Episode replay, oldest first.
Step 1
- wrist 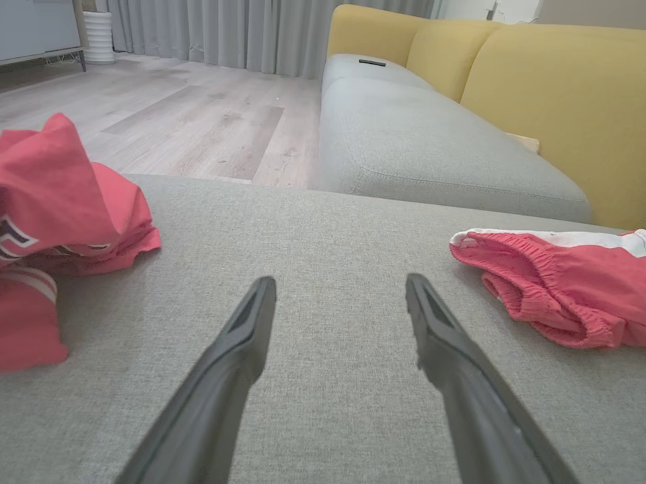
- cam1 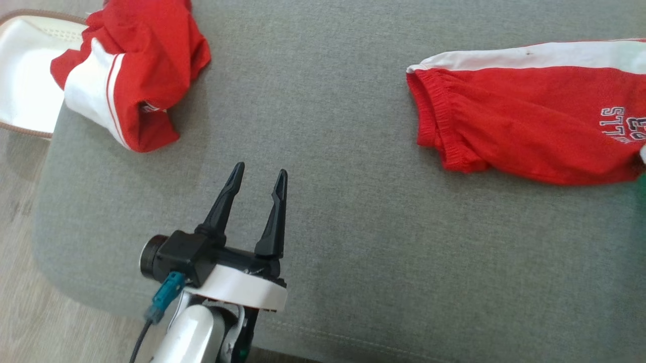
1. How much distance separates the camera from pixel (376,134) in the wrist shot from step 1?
Seen from the camera, pixel (376,134) in the wrist shot from step 1 lies at a depth of 75.1 cm.
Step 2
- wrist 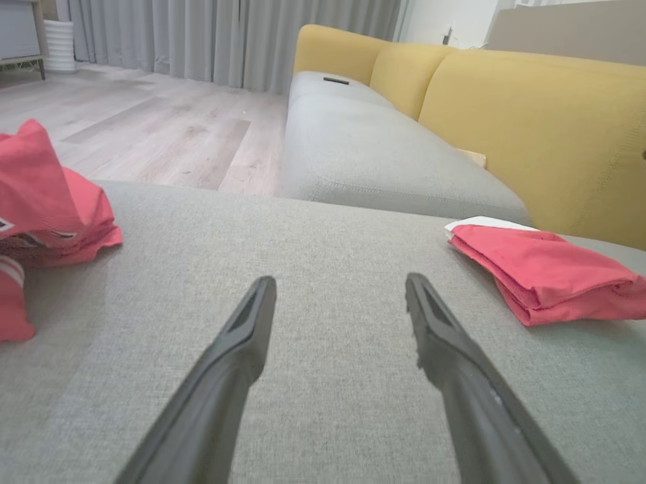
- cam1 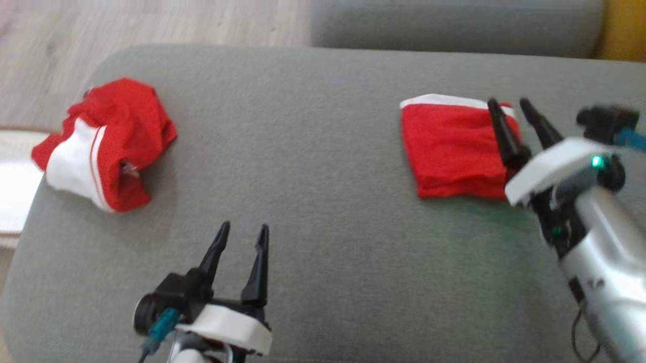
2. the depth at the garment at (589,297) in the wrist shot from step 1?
Relative to the camera, the garment at (589,297) in the wrist shot from step 1 sits at a depth of 21.7 cm.
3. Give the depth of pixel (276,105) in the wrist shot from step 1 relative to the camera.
From the lens, pixel (276,105) in the wrist shot from step 1 is about 239.7 cm away.
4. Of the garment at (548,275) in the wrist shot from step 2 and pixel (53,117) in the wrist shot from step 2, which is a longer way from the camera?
When the garment at (548,275) in the wrist shot from step 2 and pixel (53,117) in the wrist shot from step 2 are compared by camera distance, the farther is pixel (53,117) in the wrist shot from step 2.
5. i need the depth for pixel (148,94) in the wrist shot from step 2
The distance between the lens and pixel (148,94) in the wrist shot from step 2 is 260.4 cm.
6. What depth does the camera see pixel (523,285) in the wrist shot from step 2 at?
By my estimate, pixel (523,285) in the wrist shot from step 2 is 28.5 cm from the camera.
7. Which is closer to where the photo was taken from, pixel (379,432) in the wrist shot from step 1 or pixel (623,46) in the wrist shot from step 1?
Of pixel (379,432) in the wrist shot from step 1 and pixel (623,46) in the wrist shot from step 1, the camera is closer to pixel (379,432) in the wrist shot from step 1.
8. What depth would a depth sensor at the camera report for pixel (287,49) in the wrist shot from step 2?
Measured from the camera, pixel (287,49) in the wrist shot from step 2 is 345.2 cm away.
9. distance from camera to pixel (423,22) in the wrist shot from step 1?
Pixel (423,22) in the wrist shot from step 1 sits 248.9 cm from the camera.
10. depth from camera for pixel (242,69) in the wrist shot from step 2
Measured from the camera, pixel (242,69) in the wrist shot from step 2 is 352.0 cm away.
